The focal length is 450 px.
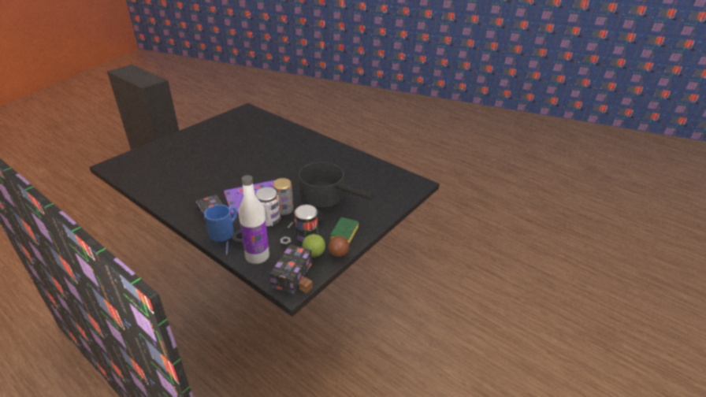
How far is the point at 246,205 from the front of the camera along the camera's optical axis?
4.283 feet

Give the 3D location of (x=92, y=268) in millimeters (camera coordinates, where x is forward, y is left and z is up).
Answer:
(1012, 589, -159)

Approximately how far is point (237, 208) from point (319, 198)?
30.1cm

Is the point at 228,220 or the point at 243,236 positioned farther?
the point at 228,220

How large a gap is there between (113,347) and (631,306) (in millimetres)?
2294

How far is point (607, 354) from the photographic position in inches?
78.84

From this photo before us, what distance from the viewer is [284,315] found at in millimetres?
2127

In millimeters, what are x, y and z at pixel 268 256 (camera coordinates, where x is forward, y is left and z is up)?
(1445, 273, -187)

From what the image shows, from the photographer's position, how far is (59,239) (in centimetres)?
109.4

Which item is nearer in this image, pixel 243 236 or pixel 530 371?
pixel 243 236

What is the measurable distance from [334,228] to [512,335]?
1103mm

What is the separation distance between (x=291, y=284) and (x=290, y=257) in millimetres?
93

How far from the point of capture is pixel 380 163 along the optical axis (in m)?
1.932

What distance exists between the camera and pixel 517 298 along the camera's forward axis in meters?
2.256

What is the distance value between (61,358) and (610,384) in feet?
7.658

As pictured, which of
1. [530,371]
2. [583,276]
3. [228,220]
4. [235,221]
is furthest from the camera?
[583,276]

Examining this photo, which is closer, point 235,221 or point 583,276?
point 235,221

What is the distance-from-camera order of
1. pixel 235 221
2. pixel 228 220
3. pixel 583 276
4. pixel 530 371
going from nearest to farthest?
1. pixel 228 220
2. pixel 235 221
3. pixel 530 371
4. pixel 583 276

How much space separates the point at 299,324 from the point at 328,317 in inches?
5.74

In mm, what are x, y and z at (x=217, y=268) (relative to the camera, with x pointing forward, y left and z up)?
(2359, 716, -372)

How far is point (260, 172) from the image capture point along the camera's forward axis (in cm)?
184.5

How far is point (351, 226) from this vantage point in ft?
5.074

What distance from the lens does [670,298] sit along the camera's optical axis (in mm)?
2282
